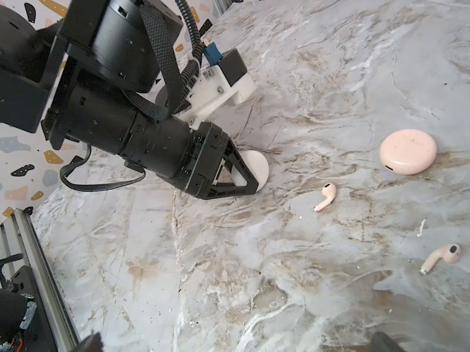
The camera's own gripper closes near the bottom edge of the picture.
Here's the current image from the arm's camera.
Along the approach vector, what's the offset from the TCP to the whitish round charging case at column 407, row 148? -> It's 19.5 centimeters.
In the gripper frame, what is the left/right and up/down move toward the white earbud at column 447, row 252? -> Move 17.1 centimeters right and 4.8 centimeters down.
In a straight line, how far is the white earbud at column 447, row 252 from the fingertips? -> roughly 20.8 centimeters
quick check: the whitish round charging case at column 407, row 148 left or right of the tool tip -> Right for the whitish round charging case at column 407, row 148.
